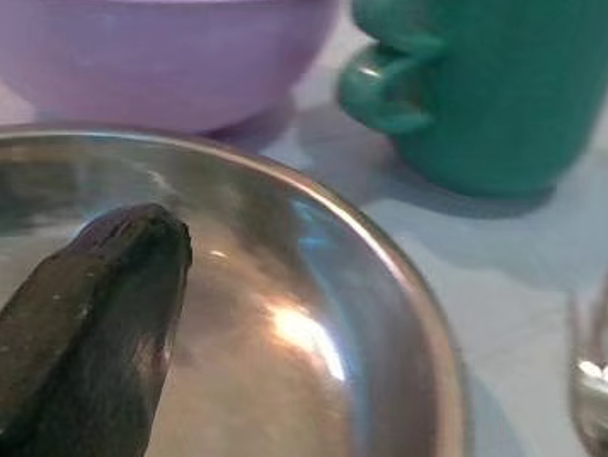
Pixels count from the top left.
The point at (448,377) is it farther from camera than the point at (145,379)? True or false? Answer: true
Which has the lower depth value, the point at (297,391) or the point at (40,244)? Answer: point at (297,391)
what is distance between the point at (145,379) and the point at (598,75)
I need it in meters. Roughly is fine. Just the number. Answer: 0.19
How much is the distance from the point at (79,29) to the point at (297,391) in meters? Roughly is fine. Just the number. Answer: 0.11
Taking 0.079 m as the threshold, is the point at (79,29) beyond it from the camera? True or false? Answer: true
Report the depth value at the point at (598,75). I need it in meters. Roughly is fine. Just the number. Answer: 0.22
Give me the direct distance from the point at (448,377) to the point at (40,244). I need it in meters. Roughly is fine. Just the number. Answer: 0.11
